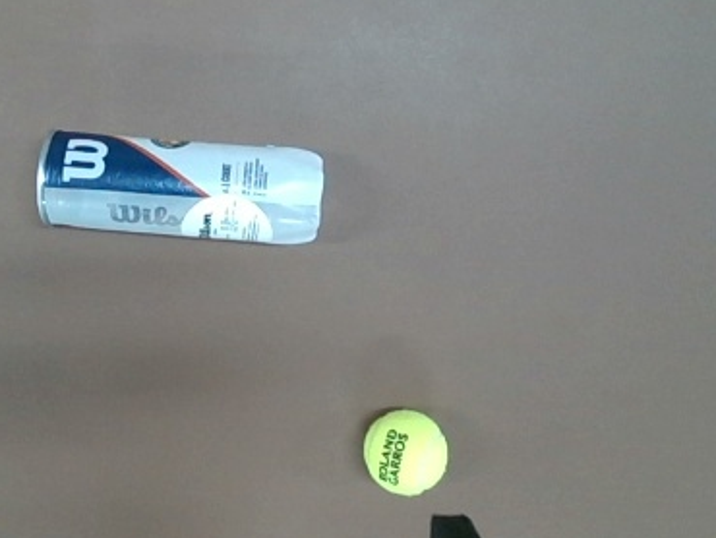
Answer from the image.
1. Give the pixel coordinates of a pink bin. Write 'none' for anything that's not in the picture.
none
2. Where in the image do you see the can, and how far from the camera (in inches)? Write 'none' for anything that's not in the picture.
(180, 192), 21 inches
